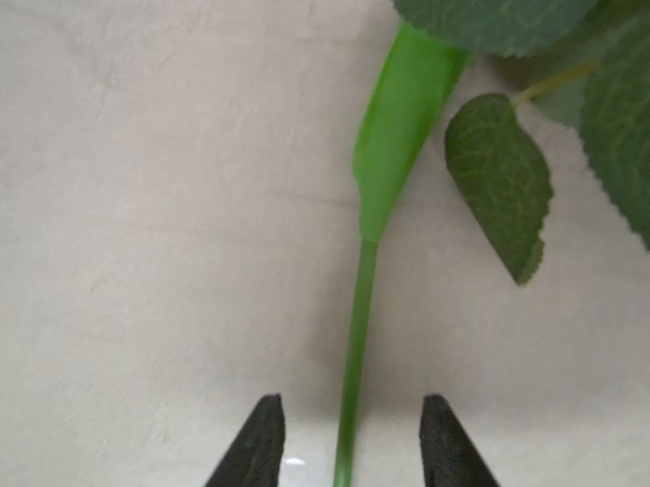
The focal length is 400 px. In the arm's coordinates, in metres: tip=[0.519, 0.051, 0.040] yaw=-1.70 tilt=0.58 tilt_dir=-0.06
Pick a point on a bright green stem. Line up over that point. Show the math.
Bright green stem: pixel (357, 326)
Spot straight below the gripper: (351, 396)
Gap right in the image ≈ 0.002 m
Gap up in the image ≈ 0.018 m
Image right, in the arm's axes = (cos(yaw), sin(yaw)) = (cos(-1.70), sin(-1.70)) = (-0.129, -0.992)
Image up, in the arm's axes = (-sin(yaw), cos(yaw)) = (0.992, -0.129)
Move = gap right × image right + gap up × image up = 0.002 × (-0.129, -0.992) + 0.018 × (0.992, -0.129) = (0.018, -0.004) m
Target = tip + move = (0.519, 0.051) + (0.018, -0.004) = (0.537, 0.047) m
Length of the move = √(0.018² + (-0.004)²) = 0.018 m
Lined up to begin with (within 0.02 m)? 0.018 < 0.02, so yes
